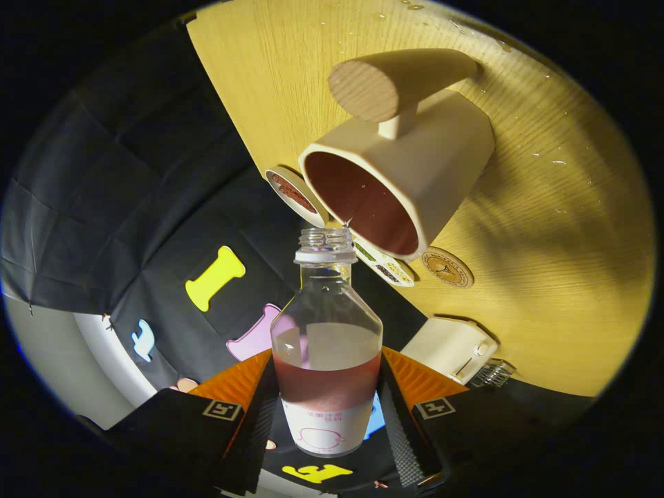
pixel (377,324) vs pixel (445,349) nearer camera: pixel (377,324)
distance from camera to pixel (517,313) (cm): 23.8
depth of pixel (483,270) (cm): 24.8
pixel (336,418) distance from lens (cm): 9.4
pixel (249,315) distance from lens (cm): 72.4
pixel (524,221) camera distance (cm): 14.8
